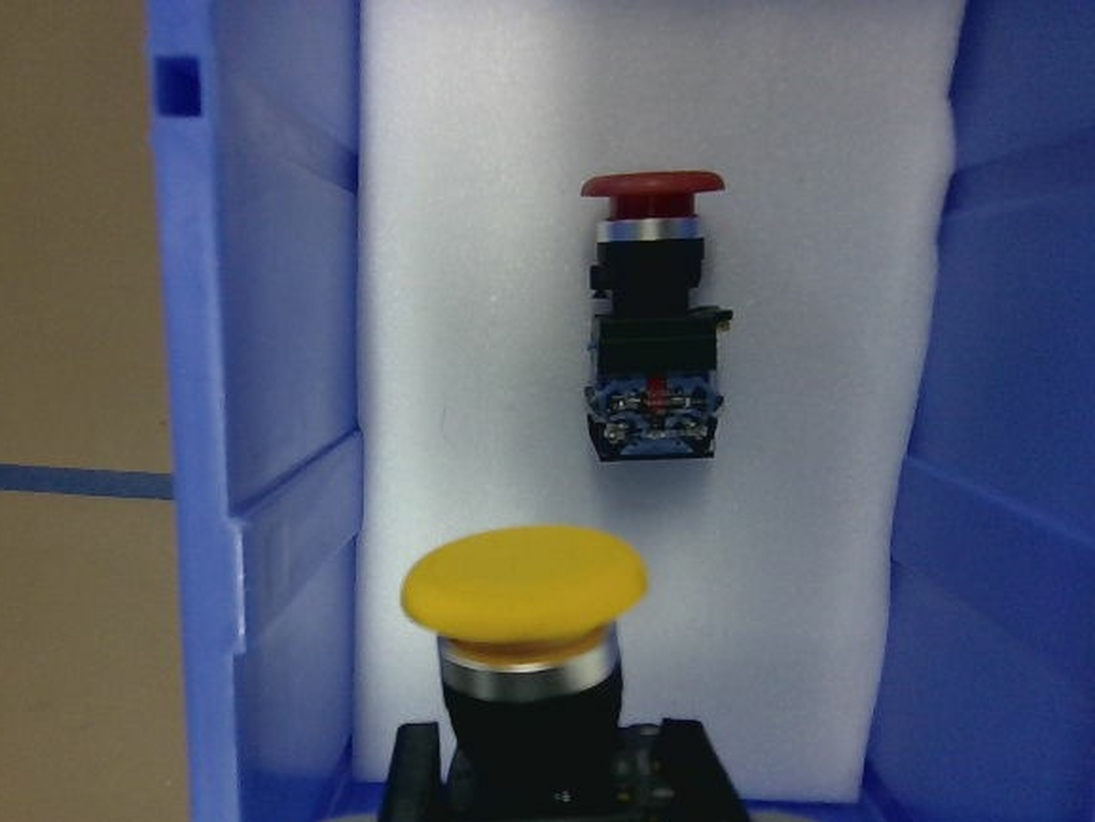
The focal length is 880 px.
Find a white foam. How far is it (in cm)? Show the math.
Pixel: (499, 103)
Edges: (360, 390), (913, 400)
Apparent span = √((913 − 360)² + (400 − 390)²) = 553 px
True span ≈ 16.9 cm
Depth = focal length × true span / apparent span = 880 × 16.9 / 553 = 26.9 cm
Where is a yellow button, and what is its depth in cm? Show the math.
Pixel: (516, 586)
Edges: (404, 585), (645, 585)
Apparent span = 645 − 404 = 241 px
True span ≈ 4.0 cm
Depth = focal length × true span / apparent span = 880 × 4.0 / 241 = 14.6 cm
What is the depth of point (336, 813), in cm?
27.9
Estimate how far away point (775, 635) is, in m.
0.28
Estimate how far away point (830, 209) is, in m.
0.26
